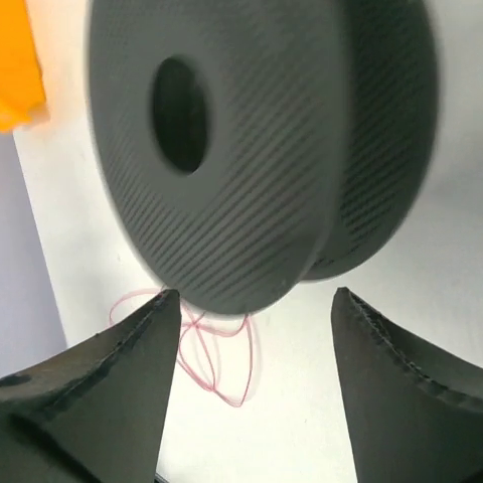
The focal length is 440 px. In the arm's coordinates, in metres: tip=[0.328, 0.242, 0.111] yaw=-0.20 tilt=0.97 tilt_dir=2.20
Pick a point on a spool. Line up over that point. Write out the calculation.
Spool: at (264, 98)
Spot straight below the gripper: (398, 244)
Offset right in the picture ≈ -0.023 m
Offset up in the picture ≈ 0.066 m
Picture right, in the arm's axes = (cos(yaw), sin(yaw)) = (cos(-0.20), sin(-0.20)) = (0.980, -0.199)
Picture up, in the arm's axes = (-sin(yaw), cos(yaw)) = (0.199, 0.980)
Move = offset right × picture right + offset up × picture up = -0.023 × (0.980, -0.199) + 0.066 × (0.199, 0.980) = (-0.009, 0.069) m
New position = tip + move = (0.328, 0.242) + (-0.009, 0.069) = (0.319, 0.311) m
Length of the move = √((-0.009)² + 0.069²) = 0.070 m
Lined up already (within 0.02 m)? 0.070 ≥ 0.02, so no
